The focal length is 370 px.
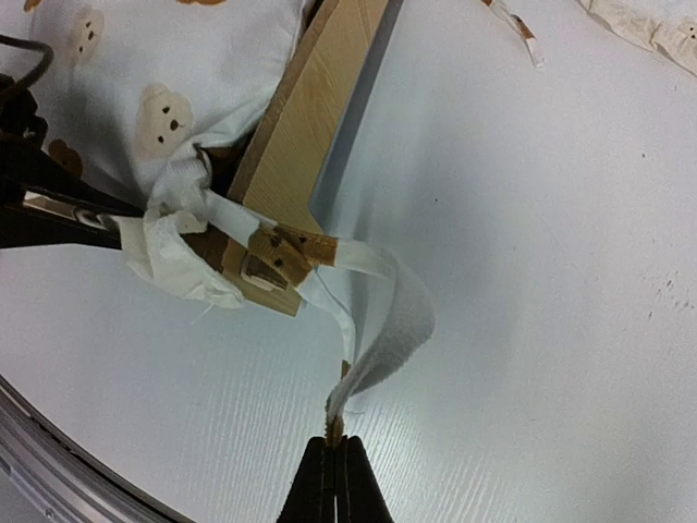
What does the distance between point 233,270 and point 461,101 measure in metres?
0.233

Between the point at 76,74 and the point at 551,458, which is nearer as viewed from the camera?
the point at 76,74

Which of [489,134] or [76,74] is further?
[489,134]

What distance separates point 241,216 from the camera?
145mm

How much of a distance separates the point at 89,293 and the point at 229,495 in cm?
23.1

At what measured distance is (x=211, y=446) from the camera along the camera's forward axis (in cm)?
26.3

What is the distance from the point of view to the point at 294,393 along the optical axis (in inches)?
10.23

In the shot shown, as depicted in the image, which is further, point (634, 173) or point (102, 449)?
point (102, 449)

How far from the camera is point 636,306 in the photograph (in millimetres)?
223

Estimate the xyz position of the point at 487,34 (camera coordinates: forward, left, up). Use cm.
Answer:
(28.9, -13.8, 21.4)

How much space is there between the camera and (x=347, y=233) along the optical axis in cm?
27.5

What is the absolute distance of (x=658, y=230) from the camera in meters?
0.228

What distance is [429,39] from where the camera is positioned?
298 millimetres

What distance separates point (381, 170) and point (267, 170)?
0.130 meters

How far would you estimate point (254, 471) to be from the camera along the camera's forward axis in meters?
0.253

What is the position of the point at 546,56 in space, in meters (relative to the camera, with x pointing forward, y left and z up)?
(0.274, -0.190, 0.190)

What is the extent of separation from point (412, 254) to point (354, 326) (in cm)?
6.5
